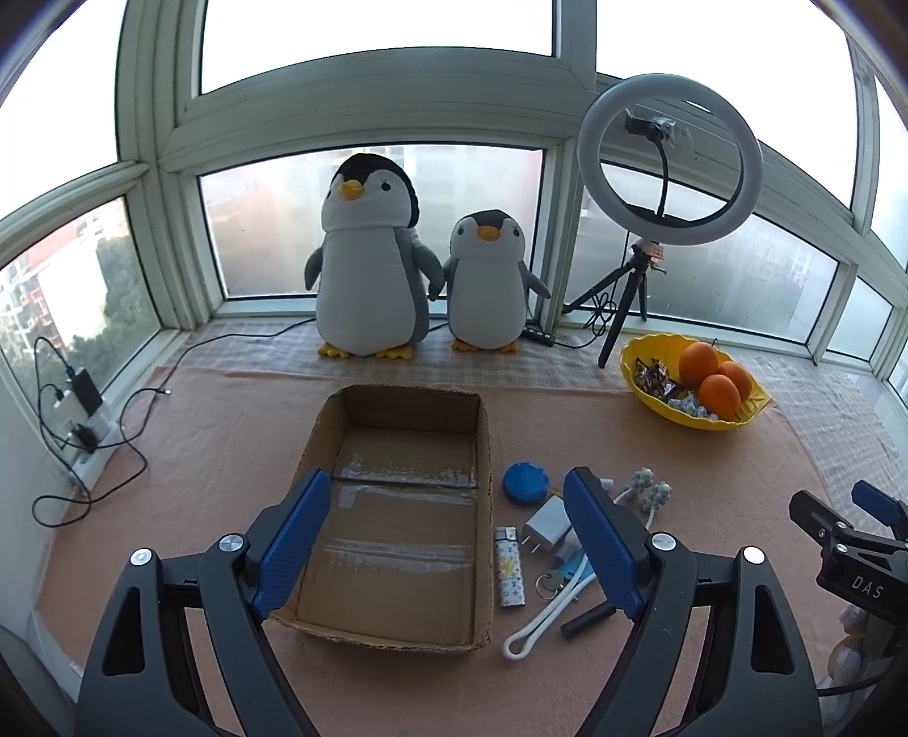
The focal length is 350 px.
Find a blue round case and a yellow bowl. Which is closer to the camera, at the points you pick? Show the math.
Blue round case: at (525, 482), depth ~ 34.6 cm
Yellow bowl: at (639, 375), depth ~ 44.7 cm
Comparison: 34.6 < 44.7
Answer: blue round case
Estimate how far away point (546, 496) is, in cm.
34.5
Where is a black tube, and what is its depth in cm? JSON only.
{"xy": [588, 618], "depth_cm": 23.1}
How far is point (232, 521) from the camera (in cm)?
30.1
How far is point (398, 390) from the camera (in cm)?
38.0
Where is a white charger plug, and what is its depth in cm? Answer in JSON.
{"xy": [548, 526], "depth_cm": 29.8}
